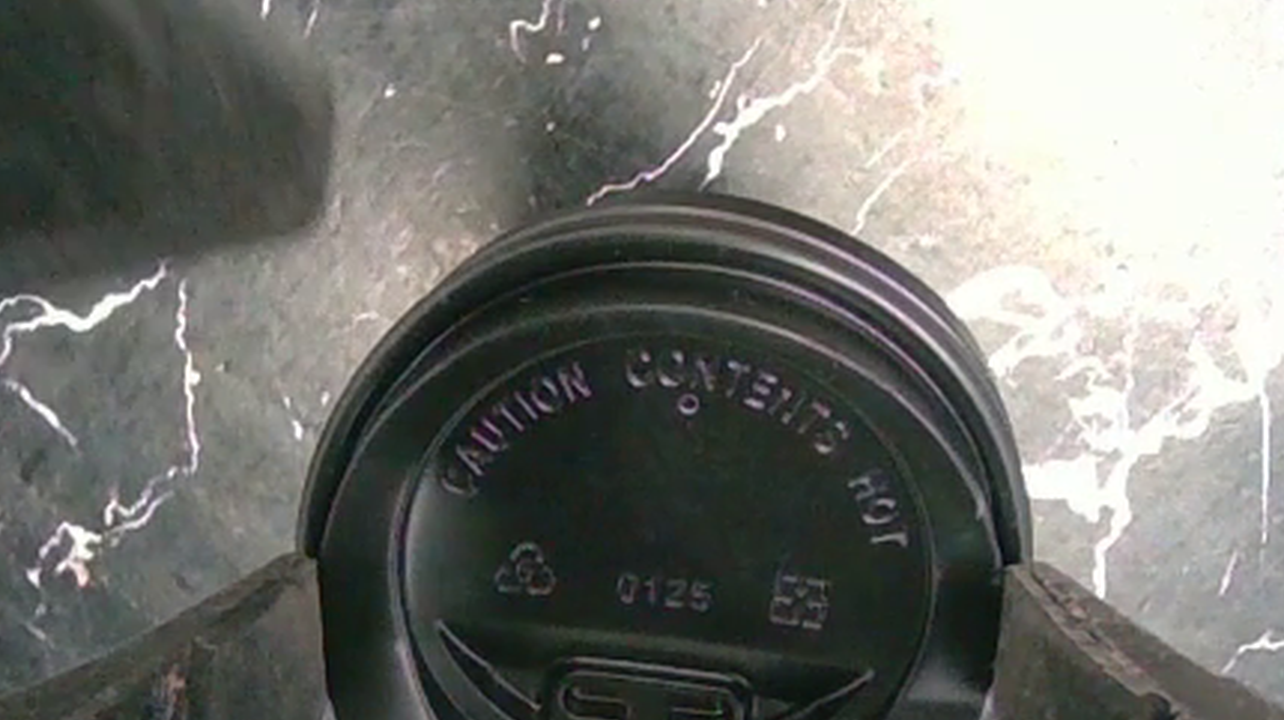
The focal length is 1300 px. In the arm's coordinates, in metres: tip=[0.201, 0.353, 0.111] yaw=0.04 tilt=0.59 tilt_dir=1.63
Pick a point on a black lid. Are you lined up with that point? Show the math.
Black lid: pixel (664, 527)
Going straight down, the gripper lands at: (656, 587)
Gap right in the image ≈ 0.001 m
Gap up in the image ≈ 0.010 m
Image right, in the arm's axes = (cos(yaw), sin(yaw)) = (cos(0.04), sin(0.04)) = (0.999, 0.040)
Image up, in the arm's axes = (-sin(yaw), cos(yaw)) = (-0.040, 0.999)
Move = gap right × image right + gap up × image up = 0.001 × (0.999, 0.040) + 0.010 × (-0.040, 0.999) = (0.001, 0.010) m
Target = tip + move = (0.201, 0.353) + (0.001, 0.010) = (0.202, 0.363) m
Length of the move = √(0.001² + 0.010²) = 0.010 m
Lined up (within 0.02 m)? 0.010 < 0.02, so yes
